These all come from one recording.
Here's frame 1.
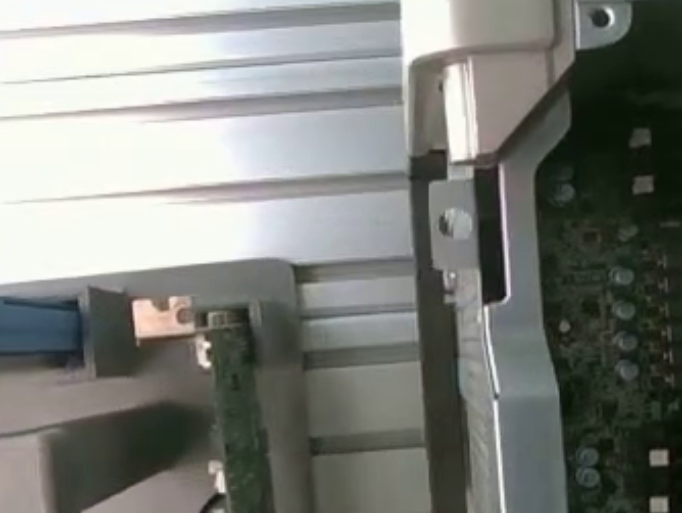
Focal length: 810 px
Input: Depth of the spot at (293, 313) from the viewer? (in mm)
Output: approximately 372 millimeters
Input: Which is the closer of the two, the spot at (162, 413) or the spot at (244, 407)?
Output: the spot at (244, 407)
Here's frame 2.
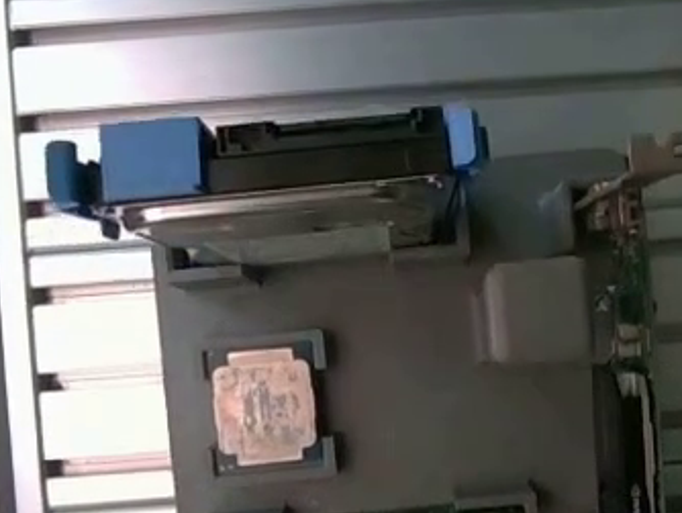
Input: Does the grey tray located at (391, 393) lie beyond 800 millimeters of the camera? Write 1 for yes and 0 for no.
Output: 0
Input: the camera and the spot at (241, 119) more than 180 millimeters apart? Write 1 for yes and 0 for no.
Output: 1
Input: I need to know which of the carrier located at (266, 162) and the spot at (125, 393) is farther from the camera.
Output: the spot at (125, 393)
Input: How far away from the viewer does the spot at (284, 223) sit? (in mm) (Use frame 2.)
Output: approximately 249 millimeters
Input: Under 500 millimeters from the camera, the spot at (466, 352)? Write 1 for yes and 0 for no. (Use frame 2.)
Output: 1
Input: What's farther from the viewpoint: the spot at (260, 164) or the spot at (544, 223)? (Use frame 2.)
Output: the spot at (544, 223)
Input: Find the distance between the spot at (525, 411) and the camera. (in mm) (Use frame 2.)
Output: approximately 352 millimeters
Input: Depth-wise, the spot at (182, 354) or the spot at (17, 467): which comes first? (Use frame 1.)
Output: the spot at (17, 467)
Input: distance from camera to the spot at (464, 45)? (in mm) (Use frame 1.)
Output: approximately 211 millimeters
